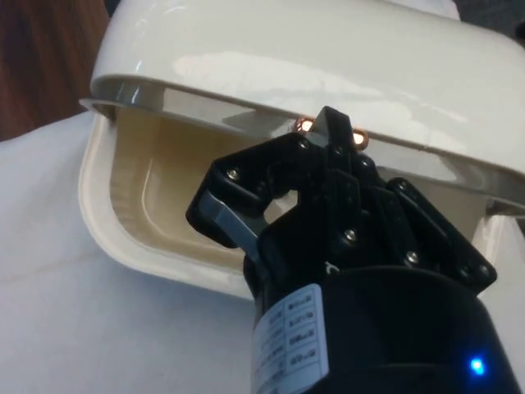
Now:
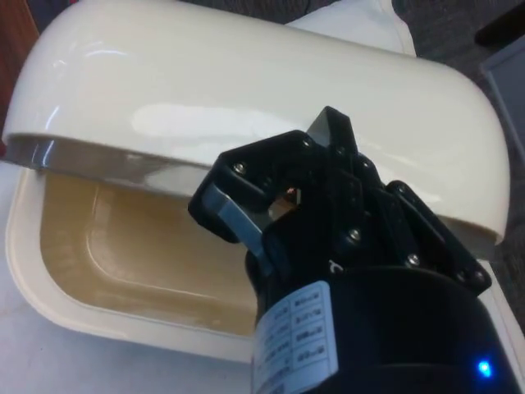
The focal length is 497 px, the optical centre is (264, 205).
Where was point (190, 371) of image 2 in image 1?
[234, 319]
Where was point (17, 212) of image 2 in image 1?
[92, 156]
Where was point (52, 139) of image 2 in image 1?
[139, 81]
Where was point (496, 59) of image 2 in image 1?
out of view
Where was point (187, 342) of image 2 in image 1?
[239, 282]
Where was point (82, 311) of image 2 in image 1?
[147, 248]
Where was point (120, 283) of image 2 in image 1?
[172, 234]
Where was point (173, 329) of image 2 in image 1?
[227, 269]
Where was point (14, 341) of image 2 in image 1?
[74, 283]
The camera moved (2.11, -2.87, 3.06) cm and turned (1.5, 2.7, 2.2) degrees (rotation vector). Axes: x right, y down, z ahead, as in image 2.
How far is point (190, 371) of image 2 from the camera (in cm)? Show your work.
Match in image 1: (234, 319)
Lens distortion: small
With the camera's turn undone = (234, 319) rotated by (-1.5, -2.7, -2.2) degrees = (215, 335)
Shift in y = 335 - 371 = -36 px
Pixels from centre = 335 - 205 = 130 px
Depth = (focal length * move down - pixels from centre * move ahead) / shift = (497 * (-2.87) - 130 * 3.06) / (-36) = (-1426.39 - 397.8) / (-36) = -1824.19 / (-36) = 50.7 cm
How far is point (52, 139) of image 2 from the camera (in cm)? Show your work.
Match in image 1: (139, 81)
Lens distortion: small
With the camera's turn undone = (139, 81) rotated by (-1.5, -2.7, -2.2) degrees = (110, 99)
Shift in x = 110 - 52 = 58 px
Pixels from centre = 110 - 264 = -154 px
Depth = (focal length * move right - pixels from centre * move ahead) / shift = (497 * 2.11 - (-154) * 3.06) / 58 = (1048.67 - (-471.24)) / 58 = 1519.91 / 58 = 26.2 cm
